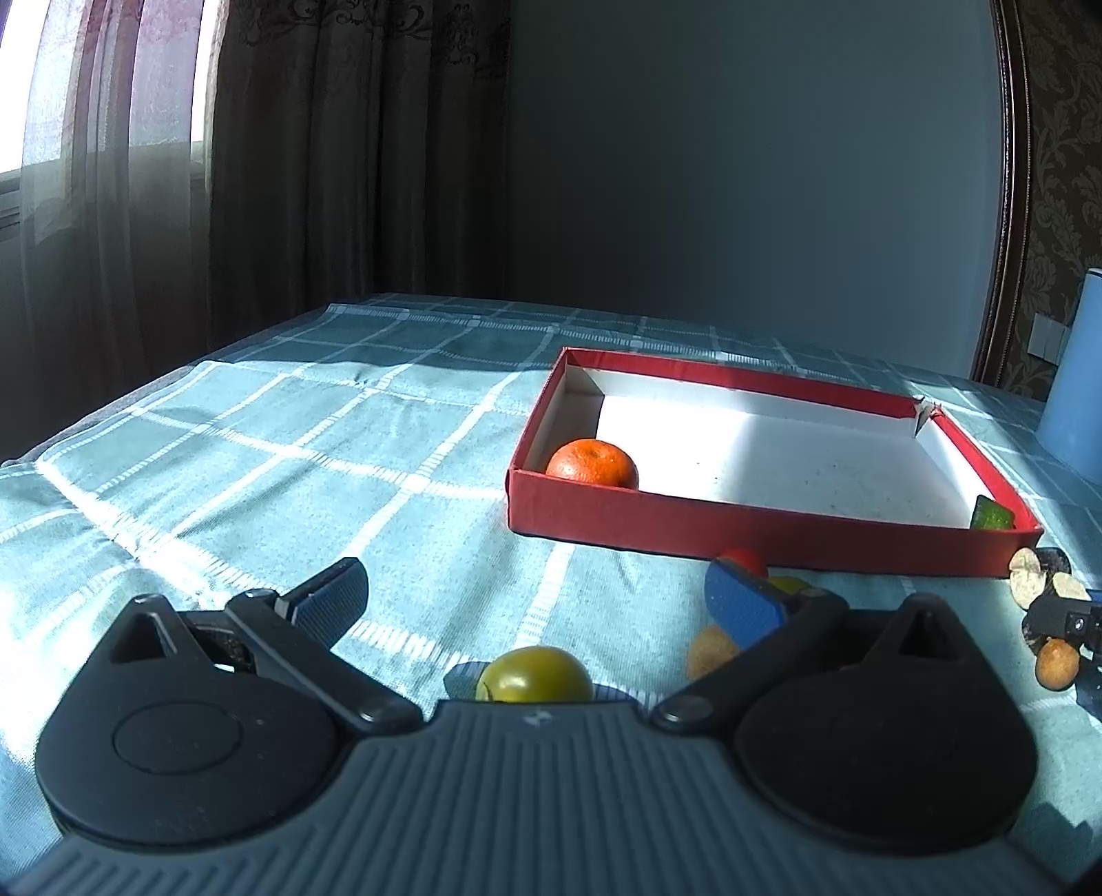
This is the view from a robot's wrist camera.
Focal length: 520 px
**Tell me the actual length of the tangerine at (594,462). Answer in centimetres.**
Estimated 3.9 centimetres.

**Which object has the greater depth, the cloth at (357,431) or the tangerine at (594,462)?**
Looks like the cloth.

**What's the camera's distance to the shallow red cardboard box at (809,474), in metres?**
Looks like 0.301 metres.

